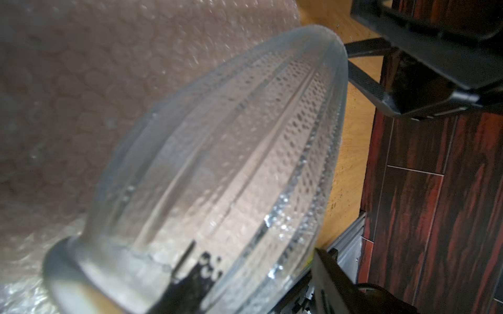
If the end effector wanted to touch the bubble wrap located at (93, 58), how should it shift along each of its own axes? 3.4in left / 3.5in up / 1.8in forward.
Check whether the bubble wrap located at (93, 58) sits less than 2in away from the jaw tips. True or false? False.
